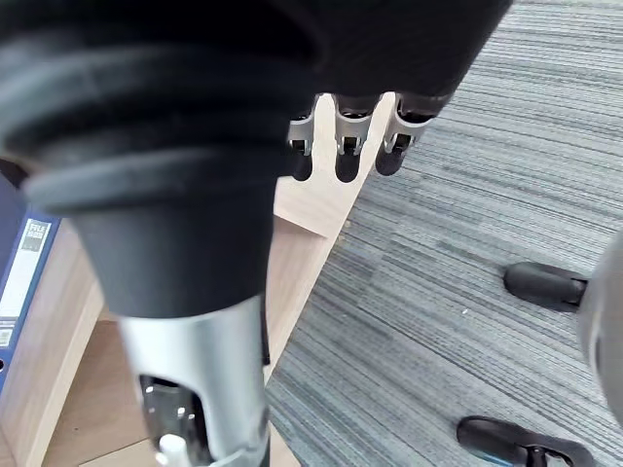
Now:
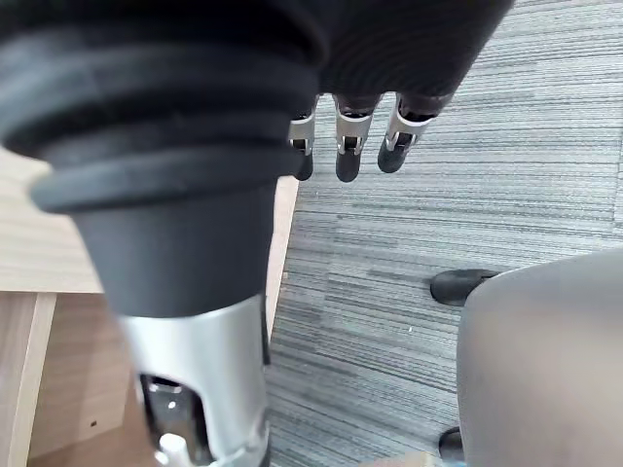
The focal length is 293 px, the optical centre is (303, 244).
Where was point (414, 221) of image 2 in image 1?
[508, 201]
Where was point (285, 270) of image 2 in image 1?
[349, 219]
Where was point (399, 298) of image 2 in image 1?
[463, 277]
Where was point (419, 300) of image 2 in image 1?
[484, 285]
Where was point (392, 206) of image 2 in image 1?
[488, 179]
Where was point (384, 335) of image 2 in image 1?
[434, 309]
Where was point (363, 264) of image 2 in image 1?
[435, 233]
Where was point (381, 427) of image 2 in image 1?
[403, 393]
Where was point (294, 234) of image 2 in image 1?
[368, 184]
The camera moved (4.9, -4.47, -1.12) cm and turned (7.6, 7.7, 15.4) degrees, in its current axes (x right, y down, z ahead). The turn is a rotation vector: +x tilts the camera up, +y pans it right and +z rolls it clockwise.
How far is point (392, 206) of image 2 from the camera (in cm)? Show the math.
Same point in image 1: (488, 179)
Lens distortion: small
Corrected for the turn = (488, 179) rotated by (-7.6, -7.7, -15.4) degrees = (417, 184)
Disparity in x = 417 − 392 = 25 px
Pixels from centre = 417 − 303 = 114 px
Depth = (focal length × move right − pixels from centre × move ahead) ÷ disparity = (293 × 4.9 − 114 × (-1.12)) ÷ 25 = (1435.7 − (-127.68)) ÷ 25 = 1563.38 ÷ 25 = 62.5 cm
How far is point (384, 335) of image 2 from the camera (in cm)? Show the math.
Same point in image 1: (434, 309)
Lens distortion: small
Corrected for the turn = (434, 309) rotated by (-7.6, -7.7, -15.4) degrees = (410, 314)
Disparity in x = 410 − 384 = 26 px
Pixels from centre = 410 − 303 = 107 px
Depth = (focal length × move right − pixels from centre × move ahead) ÷ disparity = (293 × 4.9 − 107 × (-1.12)) ÷ 26 = (1435.7 − (-119.84)) ÷ 26 = 1555.54 ÷ 26 = 59.8 cm
